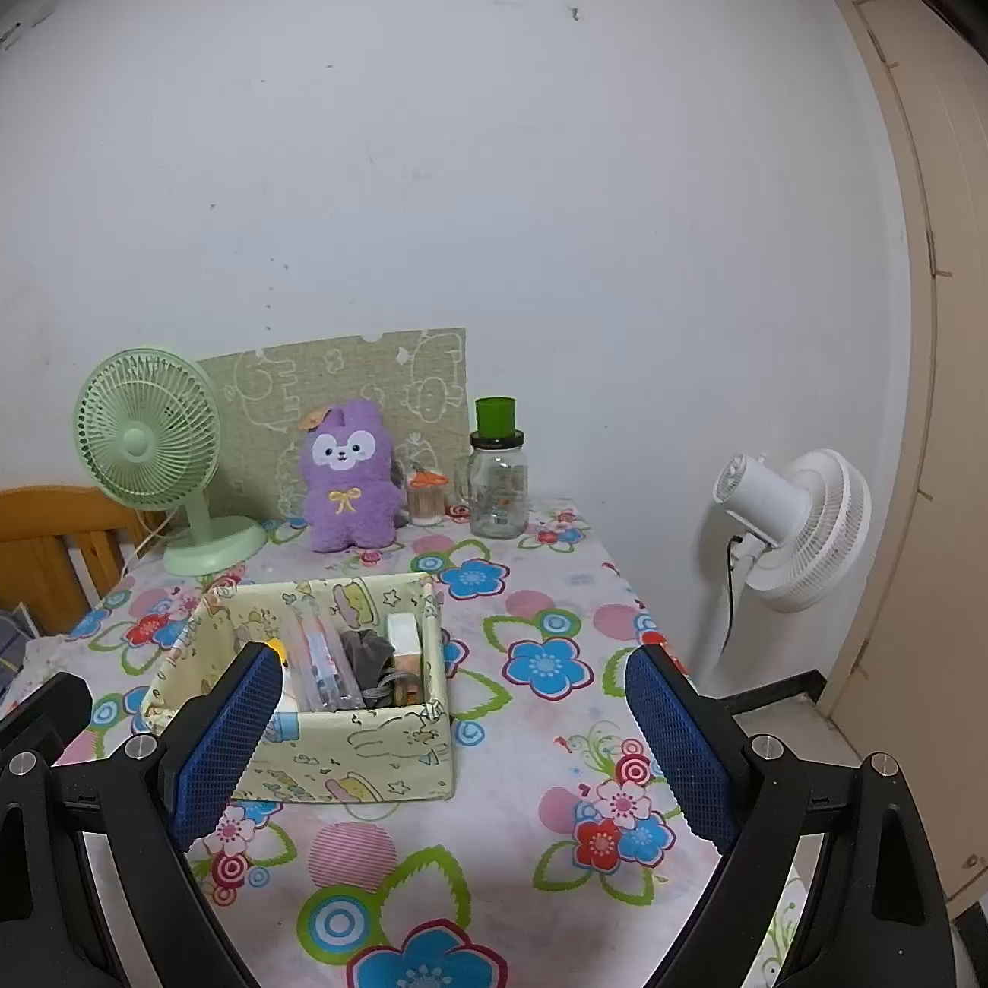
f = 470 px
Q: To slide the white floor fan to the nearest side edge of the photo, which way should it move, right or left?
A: right
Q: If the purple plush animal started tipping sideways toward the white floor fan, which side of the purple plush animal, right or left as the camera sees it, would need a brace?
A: right
